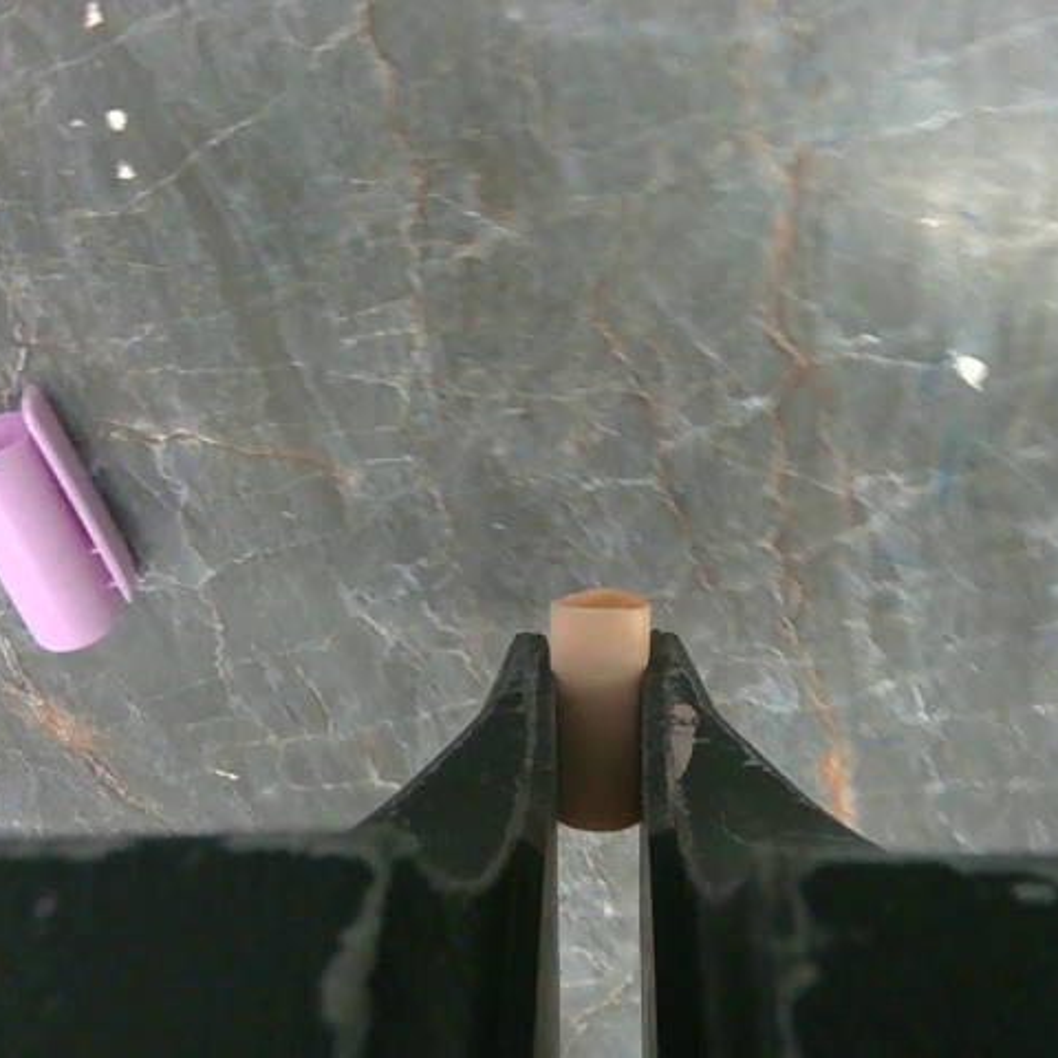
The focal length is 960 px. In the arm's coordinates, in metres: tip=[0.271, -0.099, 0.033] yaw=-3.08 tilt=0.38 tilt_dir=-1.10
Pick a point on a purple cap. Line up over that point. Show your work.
Purple cap: pixel (9, 468)
Where the gripper would land: (628, 567)
Error right in the image: about -0.098 m
Error up in the image: about 0.024 m
Image right, in the arm's axes = (cos(yaw), sin(yaw)) = (cos(-3.08), sin(-3.08)) = (-0.998, -0.062)
Image up, in the arm's axes = (-sin(yaw), cos(yaw)) = (0.062, -0.998)
Move = error right * image right + error up * image up = -0.098 * (-0.998, -0.062) + 0.024 * (0.062, -0.998) = (0.099, -0.018) m
New position = tip + move = (0.271, -0.099) + (0.099, -0.018) = (0.370, -0.117) m
Length of the move = sqrt(0.099^2 + (-0.018)^2) = 0.101 m
Lined up before the move (within 0.02 m)? 0.101 >= 0.02, so no
